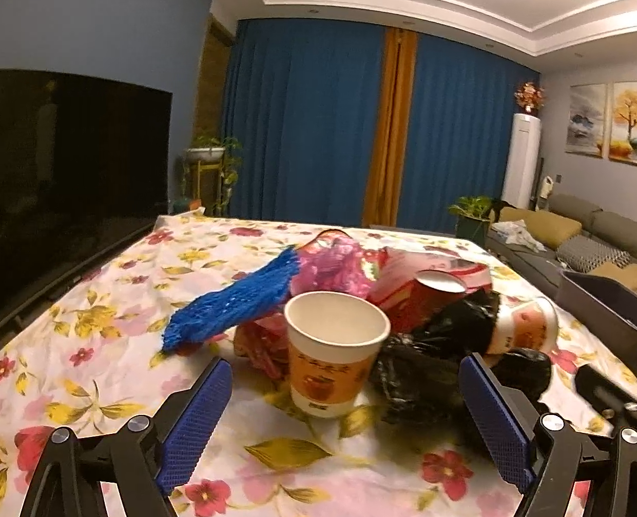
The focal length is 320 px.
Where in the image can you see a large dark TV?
[57, 171]

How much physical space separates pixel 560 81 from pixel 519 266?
2.470 metres

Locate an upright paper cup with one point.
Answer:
(337, 350)

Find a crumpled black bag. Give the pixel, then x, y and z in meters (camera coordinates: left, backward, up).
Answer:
(431,360), at (-0.079, -0.200, -0.071)

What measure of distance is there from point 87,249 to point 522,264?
101.85 inches

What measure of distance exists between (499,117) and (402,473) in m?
3.821

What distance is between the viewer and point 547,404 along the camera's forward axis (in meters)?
0.214

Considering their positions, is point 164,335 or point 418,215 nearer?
point 164,335

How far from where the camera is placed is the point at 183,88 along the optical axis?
2.033 meters

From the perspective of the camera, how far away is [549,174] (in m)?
2.719

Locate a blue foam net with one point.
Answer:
(231, 304)

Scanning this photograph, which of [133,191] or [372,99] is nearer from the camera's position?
[133,191]

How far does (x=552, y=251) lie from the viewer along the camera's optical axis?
205.4cm

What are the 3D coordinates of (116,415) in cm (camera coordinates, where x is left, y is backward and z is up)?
(16.2, -18.5, -11.8)

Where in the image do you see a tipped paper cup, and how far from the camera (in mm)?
[524,329], 268 mm

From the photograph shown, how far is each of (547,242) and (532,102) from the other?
1715 millimetres

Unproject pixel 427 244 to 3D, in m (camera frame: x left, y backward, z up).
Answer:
(-0.247, -0.683, 0.033)

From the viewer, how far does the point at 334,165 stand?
10.578ft

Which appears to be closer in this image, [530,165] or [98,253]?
[98,253]

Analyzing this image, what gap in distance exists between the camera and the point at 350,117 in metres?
3.055

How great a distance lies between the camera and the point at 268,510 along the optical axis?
0.450ft

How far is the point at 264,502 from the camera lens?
142mm
